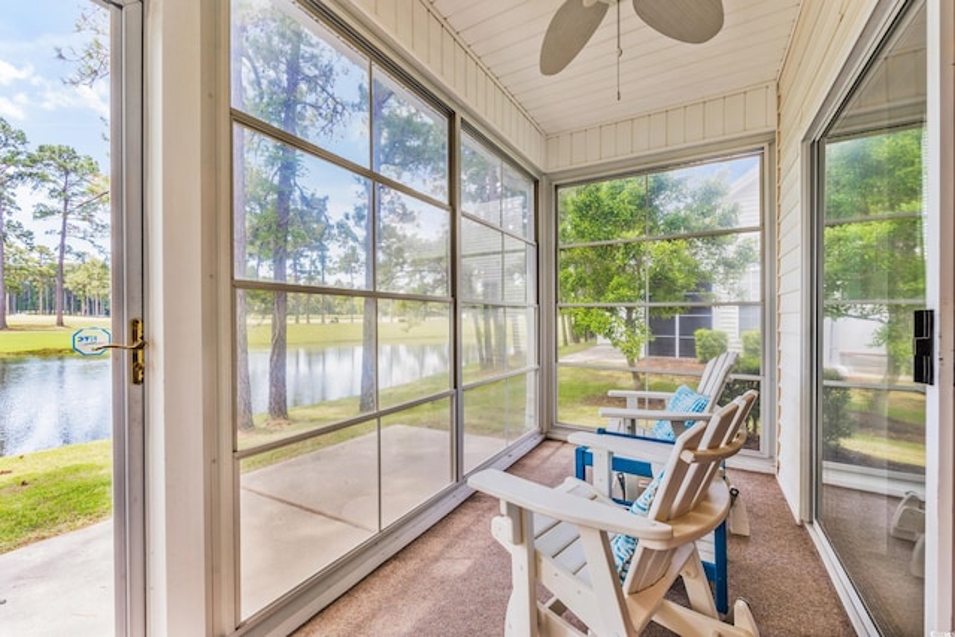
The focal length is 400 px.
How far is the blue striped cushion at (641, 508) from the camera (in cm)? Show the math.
Opposite edges: (662, 470), (620, 582)
Physical size ≈ 36.7 cm
Size in the image = √((662 - 620)² + (582 - 470)²) = 120 px
Depth = focal length · physical size / size in the image = 400 · 36.7 / 120 = 122.3 cm
